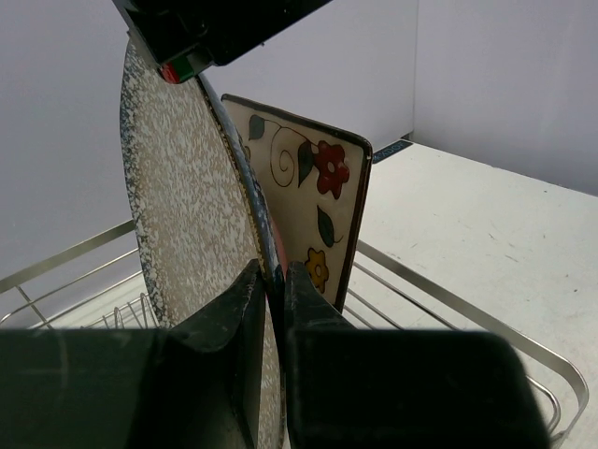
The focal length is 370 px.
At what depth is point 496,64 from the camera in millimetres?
573

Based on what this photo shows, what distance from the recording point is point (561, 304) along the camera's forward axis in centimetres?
37.0

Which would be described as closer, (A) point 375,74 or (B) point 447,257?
(B) point 447,257

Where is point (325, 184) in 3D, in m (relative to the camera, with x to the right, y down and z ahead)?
(0.024, -0.031, 0.263)

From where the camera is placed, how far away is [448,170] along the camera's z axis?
2.014 ft

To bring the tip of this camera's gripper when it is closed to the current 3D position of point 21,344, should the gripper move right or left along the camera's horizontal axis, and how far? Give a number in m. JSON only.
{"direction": "left", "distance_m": 0.020}

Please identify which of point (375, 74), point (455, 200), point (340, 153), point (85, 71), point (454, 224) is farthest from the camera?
point (375, 74)

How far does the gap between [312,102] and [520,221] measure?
0.349 m

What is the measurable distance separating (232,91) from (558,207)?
472 mm

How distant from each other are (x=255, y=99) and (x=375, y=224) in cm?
24.9

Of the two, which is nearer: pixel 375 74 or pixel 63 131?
pixel 63 131

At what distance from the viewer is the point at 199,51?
0.087m

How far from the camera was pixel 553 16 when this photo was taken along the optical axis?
0.491 m

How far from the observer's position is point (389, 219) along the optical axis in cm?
52.9

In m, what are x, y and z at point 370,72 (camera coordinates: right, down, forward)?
(0.136, -0.269, 0.632)

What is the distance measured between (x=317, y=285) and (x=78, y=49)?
350 millimetres

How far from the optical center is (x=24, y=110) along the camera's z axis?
0.378m

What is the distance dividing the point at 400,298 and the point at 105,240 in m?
0.335

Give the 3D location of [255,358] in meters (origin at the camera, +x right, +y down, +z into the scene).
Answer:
(-0.011, 0.041, 0.114)

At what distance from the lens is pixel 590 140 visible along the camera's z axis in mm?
518

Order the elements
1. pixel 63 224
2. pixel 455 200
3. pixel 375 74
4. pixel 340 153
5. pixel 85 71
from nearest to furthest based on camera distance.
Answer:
pixel 340 153, pixel 85 71, pixel 63 224, pixel 455 200, pixel 375 74

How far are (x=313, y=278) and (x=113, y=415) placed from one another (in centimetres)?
26.0

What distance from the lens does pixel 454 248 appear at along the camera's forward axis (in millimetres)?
461

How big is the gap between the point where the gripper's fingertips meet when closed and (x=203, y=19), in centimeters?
9.4

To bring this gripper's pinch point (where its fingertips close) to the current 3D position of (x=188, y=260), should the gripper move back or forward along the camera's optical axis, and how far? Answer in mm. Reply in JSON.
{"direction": "forward", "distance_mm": 96}

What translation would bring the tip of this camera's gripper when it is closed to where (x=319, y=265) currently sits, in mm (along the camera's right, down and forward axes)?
(26, 12, 131)
